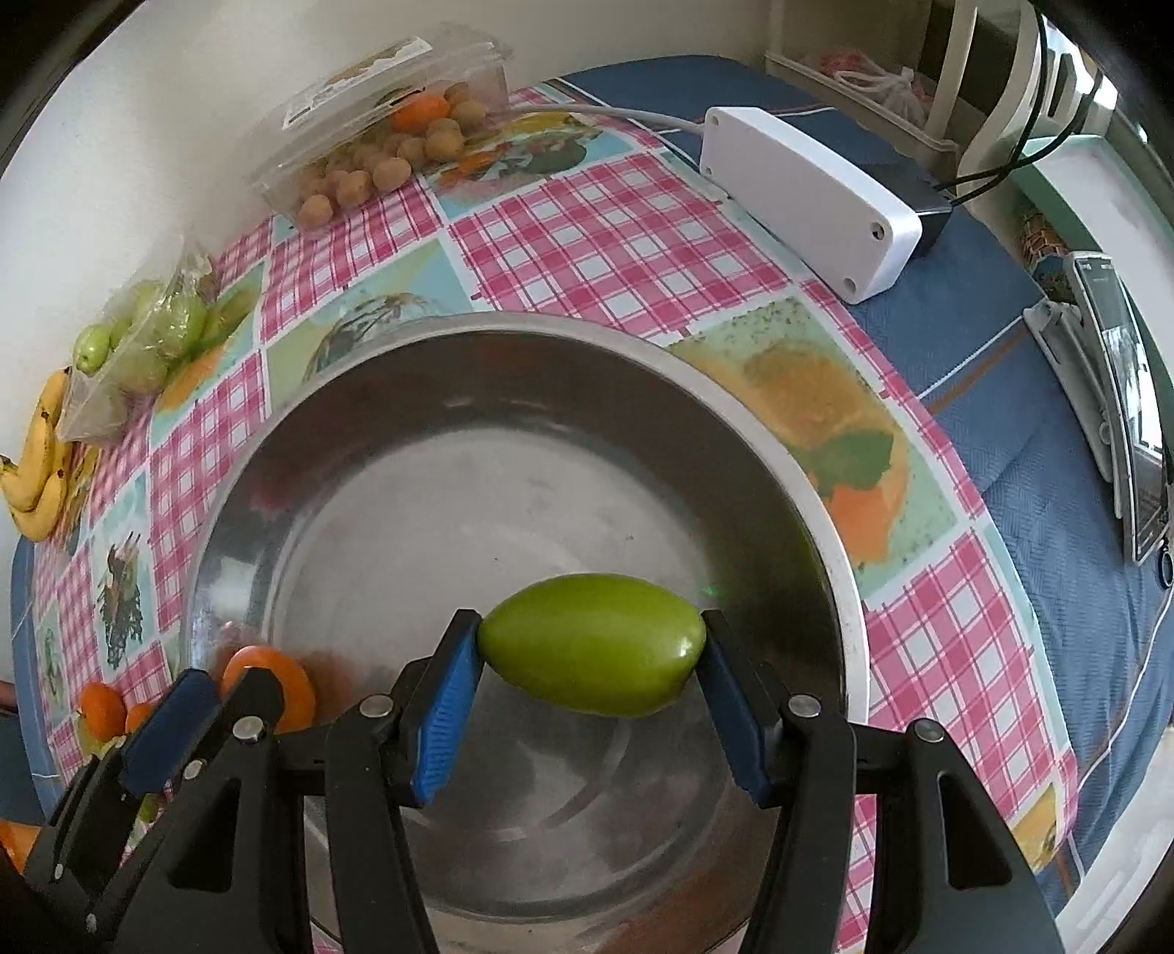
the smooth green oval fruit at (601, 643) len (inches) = 2.0
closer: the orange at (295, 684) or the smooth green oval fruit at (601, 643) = smooth green oval fruit
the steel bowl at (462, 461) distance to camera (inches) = 6.0
